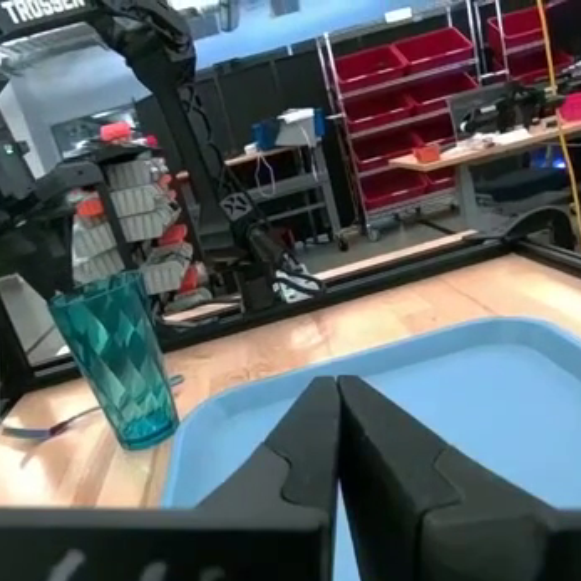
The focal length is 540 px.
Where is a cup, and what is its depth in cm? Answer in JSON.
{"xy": [101, 315], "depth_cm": 46.5}
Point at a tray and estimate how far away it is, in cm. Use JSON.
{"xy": [566, 421], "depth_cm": 37.6}
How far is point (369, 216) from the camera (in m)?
3.724
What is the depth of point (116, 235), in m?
2.622
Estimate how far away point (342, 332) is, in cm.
65.1
